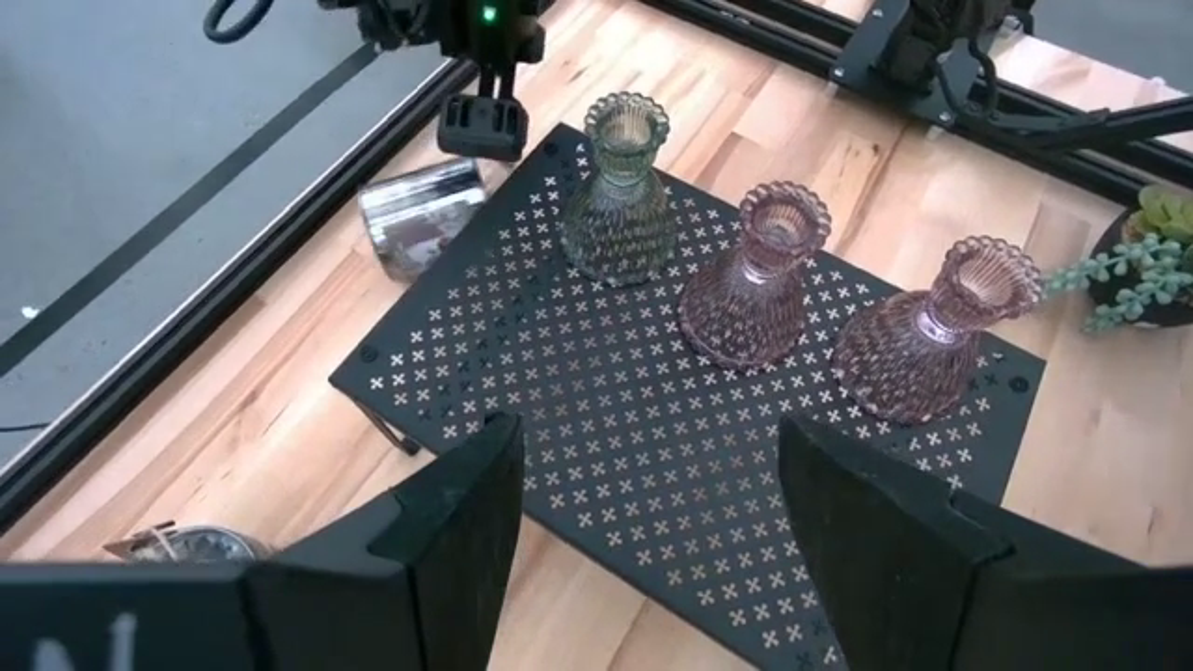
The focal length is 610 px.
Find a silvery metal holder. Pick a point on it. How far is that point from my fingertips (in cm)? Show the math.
Where the fingertips would meet: pixel (657, 447), depth ≈ 11.0 cm
Silvery metal holder: pixel (163, 543), depth ≈ 31.8 cm
Forward = object depth − fingertip depth = 31.8 − 11.0 = 20.8 cm
Right of the fingertips ≈ -24.4 cm
Down from the fingertips ≈ 8.9 cm
Total distance = √(forward² + right² + down²) = √(20.8² + (-24.4)² + 8.9²) = 33.3 cm
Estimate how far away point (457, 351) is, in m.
0.322
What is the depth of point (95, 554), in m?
0.401
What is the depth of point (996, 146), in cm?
56.8
